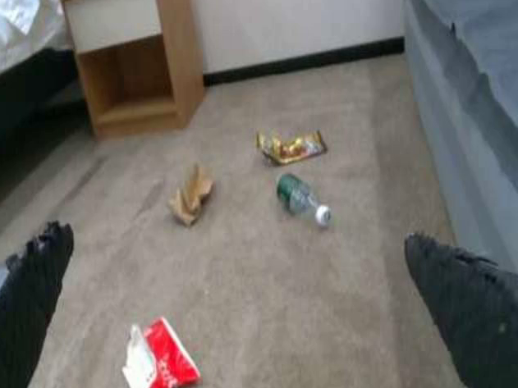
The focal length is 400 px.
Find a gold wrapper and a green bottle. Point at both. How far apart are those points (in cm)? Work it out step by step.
Gold wrapper: at (291, 145), depth ≈ 118.4 cm
Green bottle: at (300, 195), depth ≈ 92.7 cm
Difference in the image plane ≈ 13.8 cm
Depth difference = 118.4 - 92.7 = 25.7 cm
Distance = sqrt(difference in the image plane^2 + depth difference^2) = sqrt(13.8^2 + 25.7^2) = 29.2 cm
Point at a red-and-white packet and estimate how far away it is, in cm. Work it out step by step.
Position in the image: (160, 359)
Edge pixels: (122, 371), (184, 346)
Apparent span = sqrt((184 - 122)^2 + (371 - 346)^2) = 67 px
True span ≈ 11.9 cm
Depth = focal length * true span / apparent span = 400 * 11.9 / 67 = 71.0 cm
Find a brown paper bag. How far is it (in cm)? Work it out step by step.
Position in the image: (191, 193)
Edge pixels: (176, 220), (207, 175)
Apparent span = sqrt((207 - 176)^2 + (220 - 175)^2) = 55 px
True span ≈ 15.2 cm
Depth = focal length * true span / apparent span = 400 * 15.2 / 55 = 110.5 cm
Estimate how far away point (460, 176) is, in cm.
64.1
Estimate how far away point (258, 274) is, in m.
0.838
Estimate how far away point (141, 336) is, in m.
0.706
